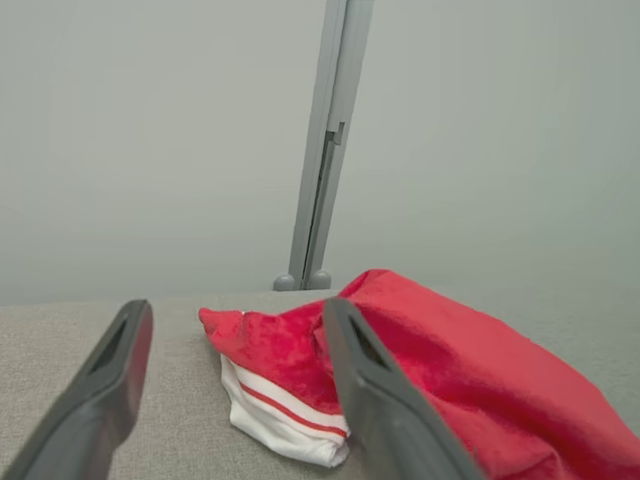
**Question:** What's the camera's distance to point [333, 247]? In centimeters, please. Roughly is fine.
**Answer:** The camera is 80 cm from point [333, 247].

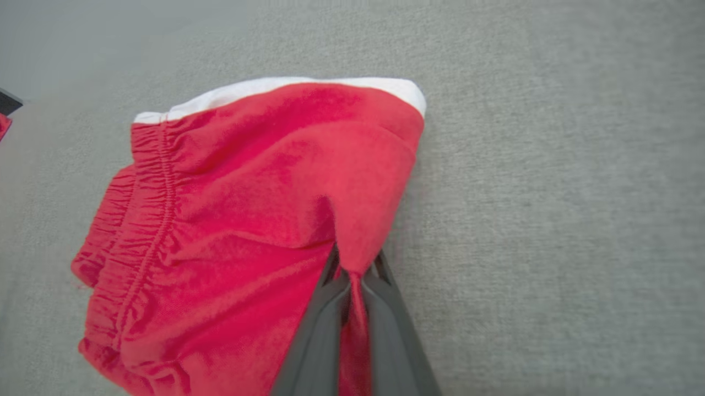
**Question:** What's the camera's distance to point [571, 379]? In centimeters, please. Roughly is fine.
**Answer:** The camera is 9 cm from point [571, 379].

